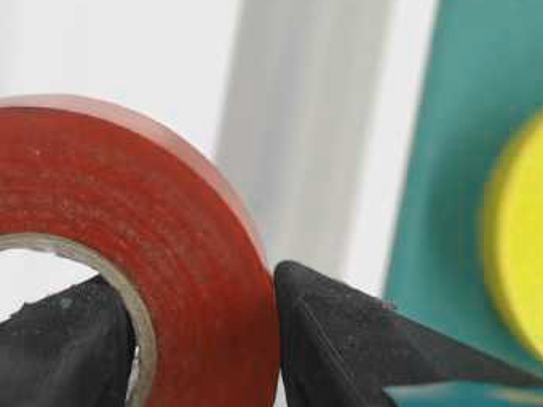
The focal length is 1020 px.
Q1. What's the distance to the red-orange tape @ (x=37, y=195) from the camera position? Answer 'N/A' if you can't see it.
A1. 4.7in

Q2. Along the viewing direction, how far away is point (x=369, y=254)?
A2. 8.3in

